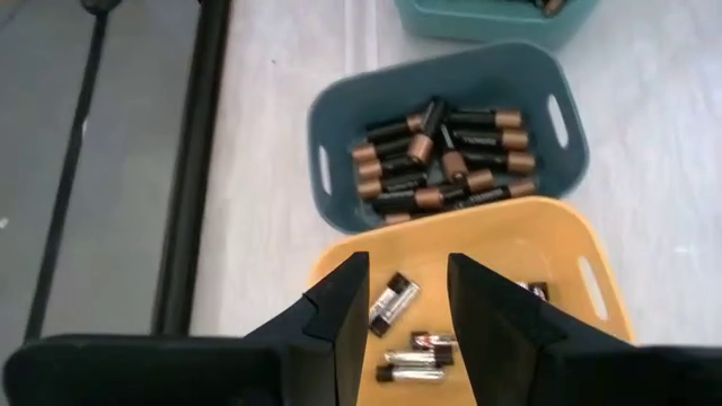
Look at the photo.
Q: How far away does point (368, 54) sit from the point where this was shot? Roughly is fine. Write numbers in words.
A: thirty-one centimetres
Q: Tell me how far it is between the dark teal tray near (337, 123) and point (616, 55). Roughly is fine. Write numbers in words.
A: twenty-one centimetres
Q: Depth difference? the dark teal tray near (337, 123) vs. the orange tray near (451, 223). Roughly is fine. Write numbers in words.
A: four centimetres
